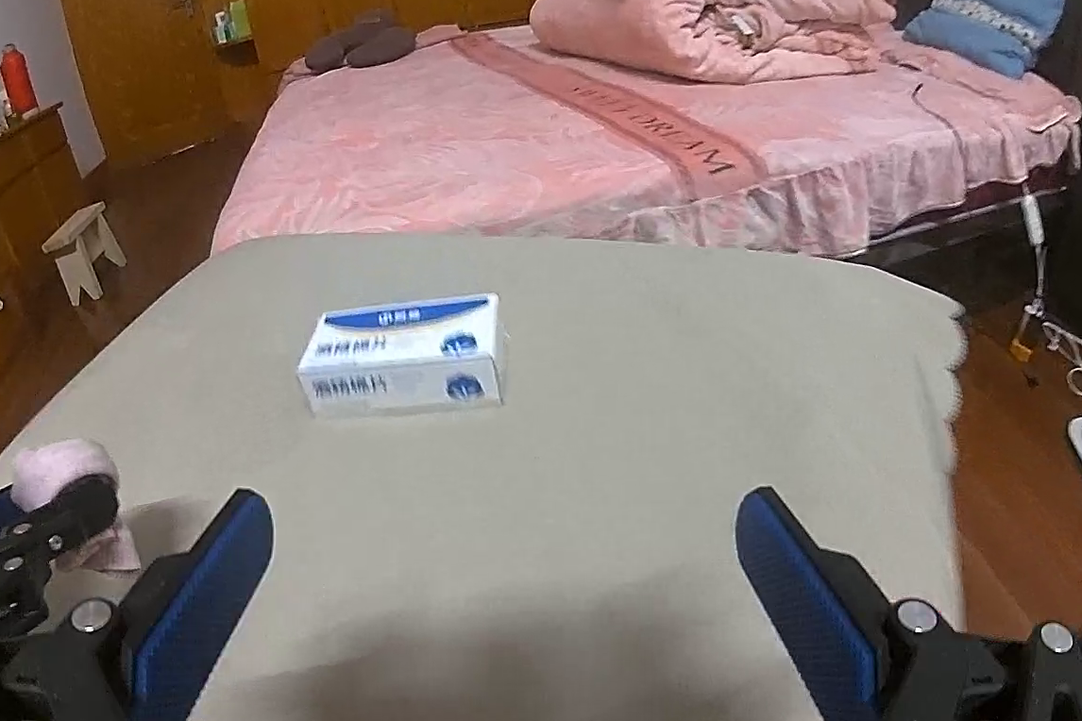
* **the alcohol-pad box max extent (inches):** 4.2
